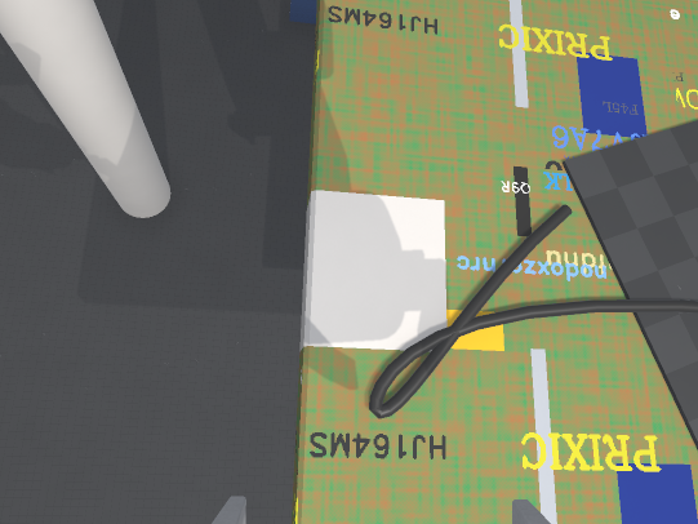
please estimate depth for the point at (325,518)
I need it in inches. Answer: Looks like 7.8 inches.
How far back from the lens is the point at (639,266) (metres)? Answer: Roughly 0.242 metres from the viewpoint.
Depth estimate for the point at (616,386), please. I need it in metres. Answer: Approximately 0.229 metres.
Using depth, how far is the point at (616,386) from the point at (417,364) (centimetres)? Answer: Roughly 8.4 centimetres.
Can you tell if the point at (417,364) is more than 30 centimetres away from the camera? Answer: No
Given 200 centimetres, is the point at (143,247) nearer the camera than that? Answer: Yes
